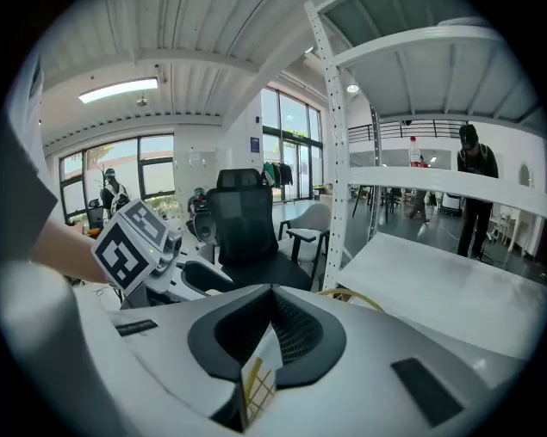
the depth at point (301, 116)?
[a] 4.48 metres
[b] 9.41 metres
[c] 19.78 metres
[a] 4.48 metres
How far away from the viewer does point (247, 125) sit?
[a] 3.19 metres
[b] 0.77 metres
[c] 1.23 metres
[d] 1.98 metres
[a] 3.19 metres
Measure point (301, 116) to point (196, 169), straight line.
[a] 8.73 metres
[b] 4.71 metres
[b] 4.71 metres
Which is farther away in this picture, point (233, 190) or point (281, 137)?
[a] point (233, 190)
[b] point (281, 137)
[b] point (281, 137)
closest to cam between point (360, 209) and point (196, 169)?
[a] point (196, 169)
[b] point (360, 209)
[a] point (196, 169)
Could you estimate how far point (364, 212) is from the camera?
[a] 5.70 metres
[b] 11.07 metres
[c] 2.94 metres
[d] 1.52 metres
[c] 2.94 metres
